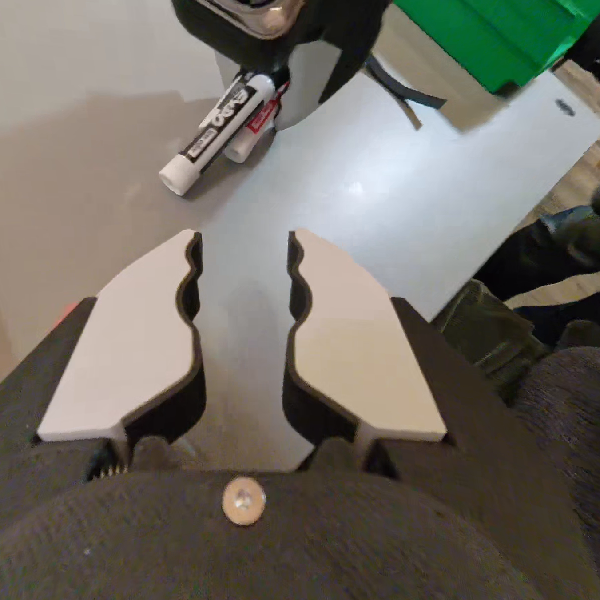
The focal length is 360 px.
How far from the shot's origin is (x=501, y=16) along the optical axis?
16.13 inches

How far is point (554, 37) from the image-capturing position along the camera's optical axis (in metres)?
0.40

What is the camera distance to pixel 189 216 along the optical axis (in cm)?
20.4

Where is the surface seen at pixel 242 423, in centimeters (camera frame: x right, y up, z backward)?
(-3.1, -5.8, -18.0)

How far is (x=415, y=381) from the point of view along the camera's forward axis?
0.257 ft

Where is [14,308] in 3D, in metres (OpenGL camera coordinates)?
(-0.130, -0.003, -0.145)

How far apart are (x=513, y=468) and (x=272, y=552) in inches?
1.63

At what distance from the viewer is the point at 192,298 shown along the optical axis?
10.1 centimetres

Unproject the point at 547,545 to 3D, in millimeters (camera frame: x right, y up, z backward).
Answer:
(32, -32, -59)

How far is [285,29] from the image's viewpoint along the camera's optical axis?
99 millimetres

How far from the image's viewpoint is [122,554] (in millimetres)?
47

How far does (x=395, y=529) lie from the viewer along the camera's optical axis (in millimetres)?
54

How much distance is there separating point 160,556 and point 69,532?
0.49 inches

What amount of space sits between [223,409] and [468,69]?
51.9 cm

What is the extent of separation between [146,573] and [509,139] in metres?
0.52

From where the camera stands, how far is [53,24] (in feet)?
0.66
